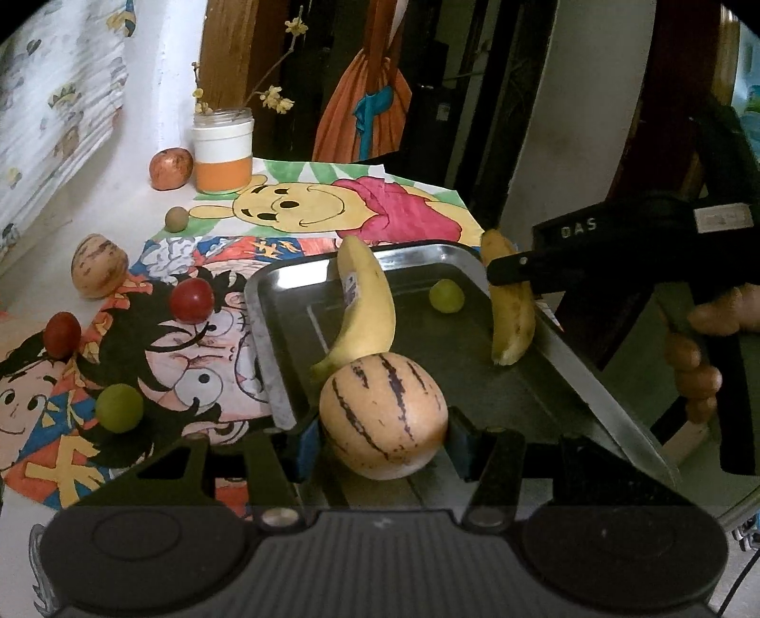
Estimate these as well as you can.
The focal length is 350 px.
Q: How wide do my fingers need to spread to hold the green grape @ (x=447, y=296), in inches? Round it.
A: 1 in
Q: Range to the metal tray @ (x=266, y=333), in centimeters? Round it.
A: 21 cm
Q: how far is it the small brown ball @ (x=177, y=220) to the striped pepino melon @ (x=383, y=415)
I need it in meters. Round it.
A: 0.32 m
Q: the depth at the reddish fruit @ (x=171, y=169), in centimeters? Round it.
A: 38 cm
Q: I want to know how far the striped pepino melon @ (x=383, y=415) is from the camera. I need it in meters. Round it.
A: 0.12 m
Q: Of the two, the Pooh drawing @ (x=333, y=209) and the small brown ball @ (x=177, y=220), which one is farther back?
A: the Pooh drawing
